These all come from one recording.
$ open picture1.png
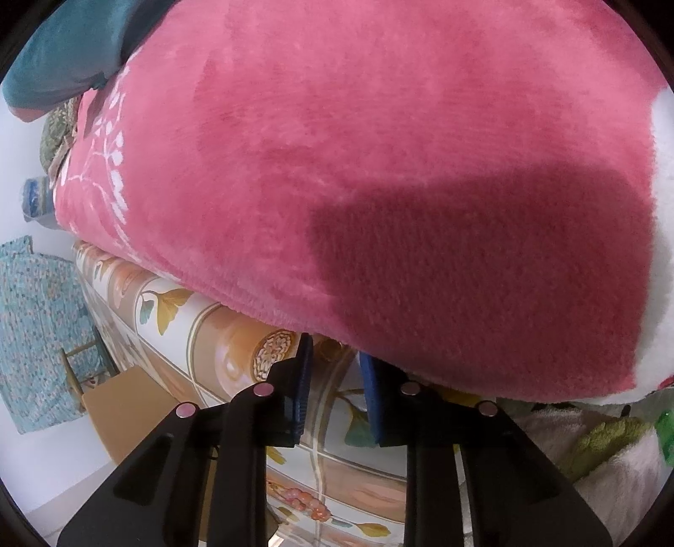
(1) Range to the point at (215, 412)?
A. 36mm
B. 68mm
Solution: B.
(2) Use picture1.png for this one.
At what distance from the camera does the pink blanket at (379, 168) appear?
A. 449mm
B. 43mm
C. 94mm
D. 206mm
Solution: B.
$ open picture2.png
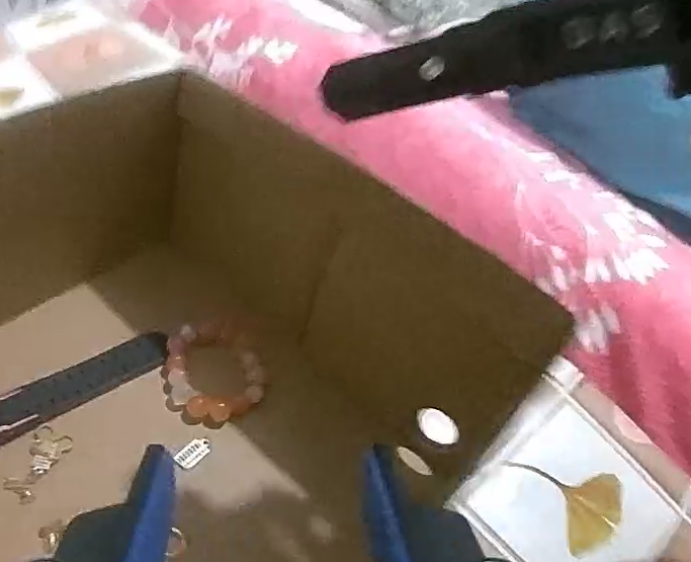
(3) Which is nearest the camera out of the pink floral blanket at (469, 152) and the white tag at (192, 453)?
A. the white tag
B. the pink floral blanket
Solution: A.
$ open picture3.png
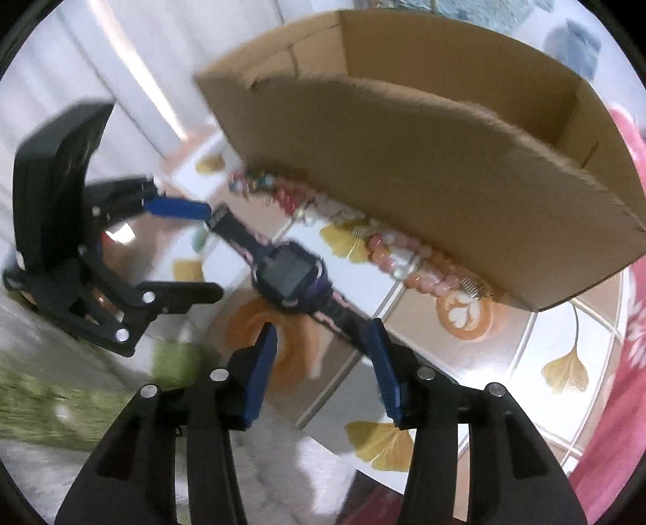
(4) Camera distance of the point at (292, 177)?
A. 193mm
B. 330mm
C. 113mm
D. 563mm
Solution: A.
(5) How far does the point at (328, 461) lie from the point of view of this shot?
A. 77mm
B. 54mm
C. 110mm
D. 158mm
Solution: C.
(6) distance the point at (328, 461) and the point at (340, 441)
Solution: 15mm
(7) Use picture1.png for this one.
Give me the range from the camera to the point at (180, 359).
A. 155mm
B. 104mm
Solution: A.
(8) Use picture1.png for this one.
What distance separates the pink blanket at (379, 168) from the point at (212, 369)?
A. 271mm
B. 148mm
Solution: B.
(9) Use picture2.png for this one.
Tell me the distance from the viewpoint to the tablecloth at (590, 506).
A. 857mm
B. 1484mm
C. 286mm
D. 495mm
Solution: C.
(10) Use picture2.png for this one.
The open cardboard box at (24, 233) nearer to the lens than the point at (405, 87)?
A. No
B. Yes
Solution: A.
